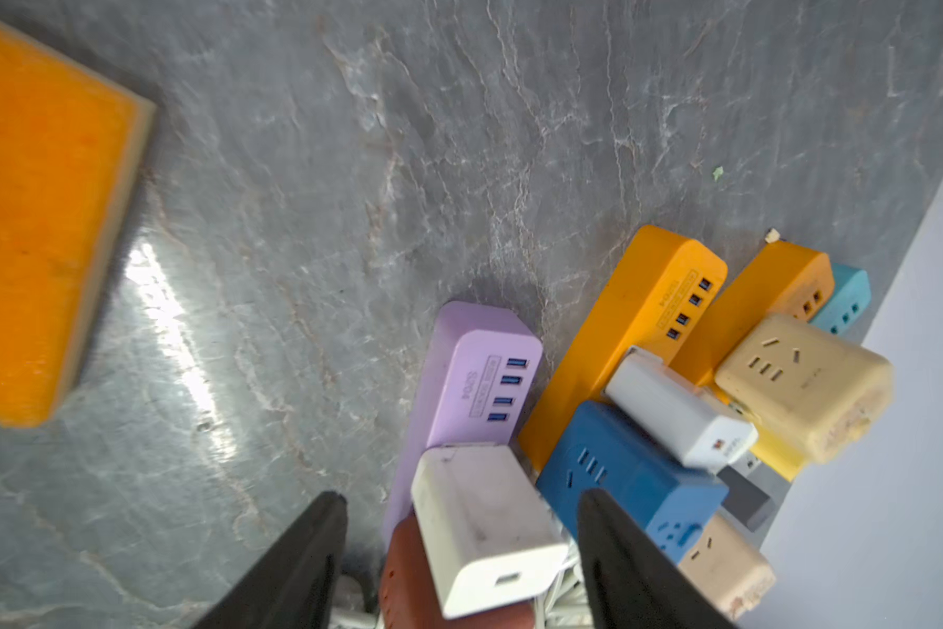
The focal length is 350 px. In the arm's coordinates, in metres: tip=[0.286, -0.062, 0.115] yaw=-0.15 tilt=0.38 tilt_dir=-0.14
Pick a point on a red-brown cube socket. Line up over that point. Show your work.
Red-brown cube socket: pixel (410, 577)
Where the gripper would land: (380, 327)
Gap right in the picture ≈ -0.007 m, after correcting for the viewing angle (in raw pixels, the point is right of the landing spot)
Gap up in the picture ≈ -0.099 m
Picture right, in the arm's axes = (cos(yaw), sin(yaw)) = (cos(-0.15), sin(-0.15)) = (0.989, -0.149)
Picture up, in the arm's axes = (-sin(yaw), cos(yaw)) = (0.149, 0.989)
Move = gap right × picture right + gap up × picture up = -0.007 × (0.989, -0.149) + (-0.099) × (0.149, 0.989) = (-0.022, -0.097) m
New position = tip + move = (0.286, -0.062) + (-0.022, -0.097) = (0.264, -0.159) m
Distance to move = √((-0.022)² + (-0.097)²) = 0.099 m
Lined up to begin with (within 0.02 m)? 0.099 ≥ 0.02, so no
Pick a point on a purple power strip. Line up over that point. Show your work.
Purple power strip: pixel (471, 381)
Where the gripper would land: (380, 327)
Gap right in the picture ≈ 0.036 m
Gap up in the picture ≈ -0.019 m
Picture right, in the arm's axes = (cos(yaw), sin(yaw)) = (cos(-0.15), sin(-0.15)) = (0.989, -0.149)
Picture up, in the arm's axes = (-sin(yaw), cos(yaw)) = (0.149, 0.989)
Move = gap right × picture right + gap up × picture up = 0.036 × (0.989, -0.149) + (-0.019) × (0.149, 0.989) = (0.033, -0.024) m
New position = tip + move = (0.286, -0.062) + (0.033, -0.024) = (0.319, -0.086) m
Distance to move = √(0.033² + (-0.024)²) = 0.041 m
Lined up to begin with (within 0.02 m)? 0.041 ≥ 0.02, so no
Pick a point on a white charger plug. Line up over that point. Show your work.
White charger plug: pixel (484, 531)
Where the gripper would land: (380, 327)
Gap right in the picture ≈ 0.023 m
Gap up in the picture ≈ -0.055 m
Picture right, in the arm's axes = (cos(yaw), sin(yaw)) = (cos(-0.15), sin(-0.15)) = (0.989, -0.149)
Picture up, in the arm's axes = (-sin(yaw), cos(yaw)) = (0.149, 0.989)
Move = gap right × picture right + gap up × picture up = 0.023 × (0.989, -0.149) + (-0.055) × (0.149, 0.989) = (0.015, -0.058) m
New position = tip + move = (0.286, -0.062) + (0.015, -0.058) = (0.301, -0.120) m
Distance to move = √(0.015² + (-0.058)²) = 0.060 m
Lined up to begin with (within 0.02 m)? 0.060 ≥ 0.02, so no
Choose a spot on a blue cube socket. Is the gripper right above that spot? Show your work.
Blue cube socket: pixel (618, 479)
Where the gripper would land: (380, 327)
Gap right in the picture ≈ 0.094 m
Gap up in the picture ≈ -0.059 m
Picture right, in the arm's axes = (cos(yaw), sin(yaw)) = (cos(-0.15), sin(-0.15)) = (0.989, -0.149)
Picture up, in the arm's axes = (-sin(yaw), cos(yaw)) = (0.149, 0.989)
Move = gap right × picture right + gap up × picture up = 0.094 × (0.989, -0.149) + (-0.059) × (0.149, 0.989) = (0.084, -0.072) m
New position = tip + move = (0.286, -0.062) + (0.084, -0.072) = (0.370, -0.134) m
Distance to move = √(0.084² + (-0.072)²) = 0.111 m
Lined up (within 0.02 m)? 0.111 ≥ 0.02, so no
